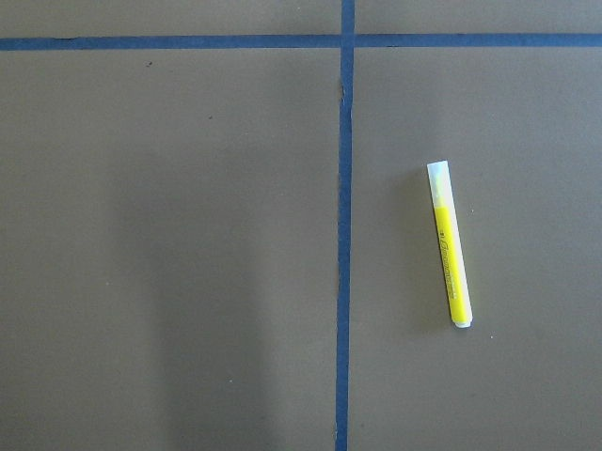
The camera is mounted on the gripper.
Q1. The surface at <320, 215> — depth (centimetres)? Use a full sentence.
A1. The estimated depth of the surface at <320, 215> from the camera is 35.4 cm.

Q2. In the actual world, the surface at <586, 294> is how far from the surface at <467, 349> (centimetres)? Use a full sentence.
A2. Taking depth into account, the surface at <586, 294> and the surface at <467, 349> are 10.4 cm apart.

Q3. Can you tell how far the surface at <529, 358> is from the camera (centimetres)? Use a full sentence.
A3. The surface at <529, 358> appears at a camera distance of 35.5 cm.

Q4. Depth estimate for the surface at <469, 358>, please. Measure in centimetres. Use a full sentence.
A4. In this image, the depth of the surface at <469, 358> is roughly 35.7 cm.

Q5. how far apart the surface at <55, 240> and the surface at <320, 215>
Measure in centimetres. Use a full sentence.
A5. Measured in 3D, the distance from the surface at <55, 240> to the surface at <320, 215> is 22.2 cm.

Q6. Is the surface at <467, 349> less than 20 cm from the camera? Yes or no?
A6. No

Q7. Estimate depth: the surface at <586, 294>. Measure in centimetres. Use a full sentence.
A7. The range from the camera to the surface at <586, 294> is 35.0 cm.

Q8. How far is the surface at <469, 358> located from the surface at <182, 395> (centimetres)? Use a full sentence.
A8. Going straight from the surface at <469, 358> to the surface at <182, 395> covers 24.1 cm.

